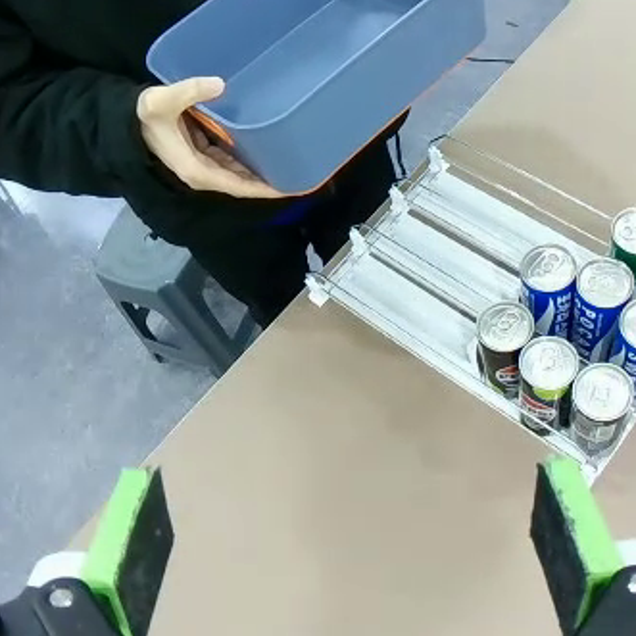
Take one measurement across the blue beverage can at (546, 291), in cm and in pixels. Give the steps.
Real span ≈ 4.5 cm
Opposite edges: (523, 291), (573, 291)
Span in the image = 573 - 523 = 50 px
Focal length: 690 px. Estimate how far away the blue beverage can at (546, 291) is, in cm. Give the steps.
Depth = focal length × real span / span in the image = 690 × 4.5 / 50 = 62.1 cm
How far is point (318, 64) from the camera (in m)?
0.66
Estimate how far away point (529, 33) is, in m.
2.21
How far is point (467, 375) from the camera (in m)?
0.70
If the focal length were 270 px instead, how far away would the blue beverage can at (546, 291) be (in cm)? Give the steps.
Depth = focal length × real span / span in the image = 270 × 4.5 / 50 = 24.3 cm
